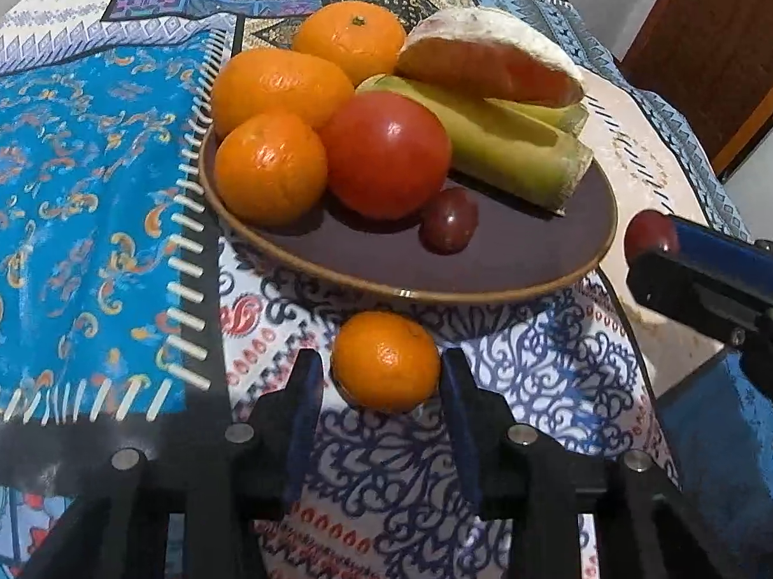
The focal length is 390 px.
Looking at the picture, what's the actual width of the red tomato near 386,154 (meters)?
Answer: 0.044 meters
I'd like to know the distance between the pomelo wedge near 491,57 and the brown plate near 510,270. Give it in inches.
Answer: 3.2 inches
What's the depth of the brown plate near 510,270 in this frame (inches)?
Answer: 5.4 inches
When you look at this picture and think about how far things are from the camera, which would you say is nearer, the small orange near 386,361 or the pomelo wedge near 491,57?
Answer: The small orange
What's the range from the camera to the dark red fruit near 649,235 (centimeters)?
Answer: 10.2 centimeters
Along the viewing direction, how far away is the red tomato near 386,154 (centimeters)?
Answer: 12.4 centimeters
